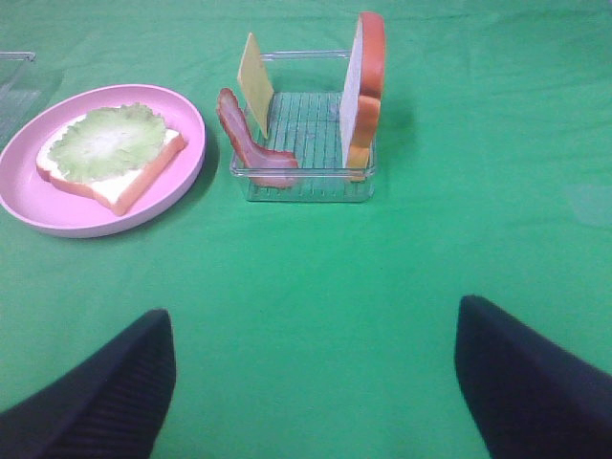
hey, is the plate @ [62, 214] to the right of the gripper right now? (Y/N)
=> N
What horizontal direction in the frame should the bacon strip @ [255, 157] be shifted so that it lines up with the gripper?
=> right
